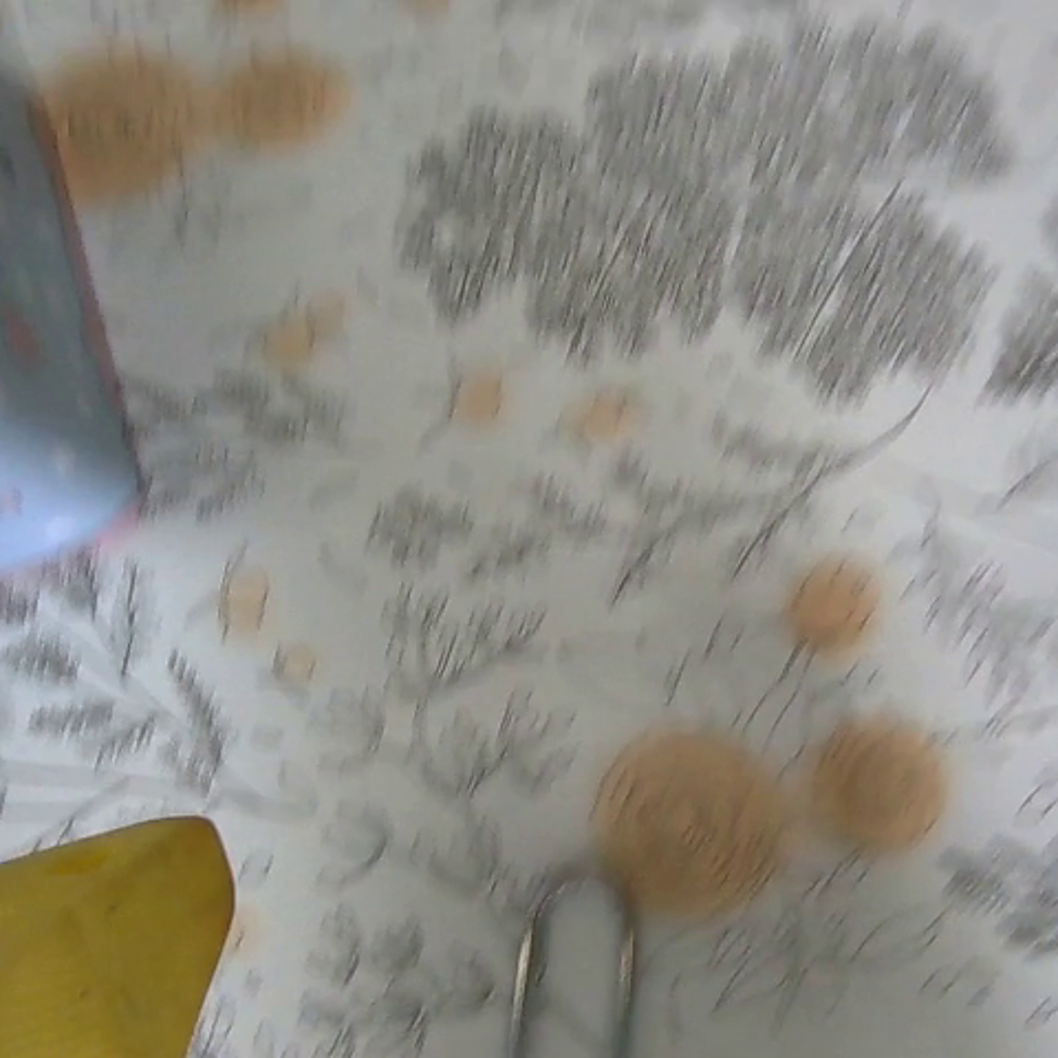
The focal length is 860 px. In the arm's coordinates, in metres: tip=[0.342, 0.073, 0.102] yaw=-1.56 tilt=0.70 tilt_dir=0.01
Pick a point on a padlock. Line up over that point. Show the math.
Padlock: at (576, 990)
Spot straight below the gripper: (654, 811)
Error right in the image ≈ -0.016 m
Error up in the image ≈ -0.034 m
Image right, in the arm's axes = (cos(yaw), sin(yaw)) = (cos(-1.56), sin(-1.56)) = (0.011, -1.000)
Image up, in the arm's axes = (-sin(yaw), cos(yaw)) = (1.000, 0.011)
Move = error right × image right + error up × image up = -0.016 × (0.011, -1.000) + (-0.034) × (1.000, 0.011) = (-0.034, 0.016) m
Goal = tip + move = (0.342, 0.073) + (-0.034, 0.016) = (0.308, 0.089) m
Length of the move = √((-0.034)² + 0.016²) = 0.038 m
Already lined up (within 0.02 m)? 0.038 ≥ 0.02, so no
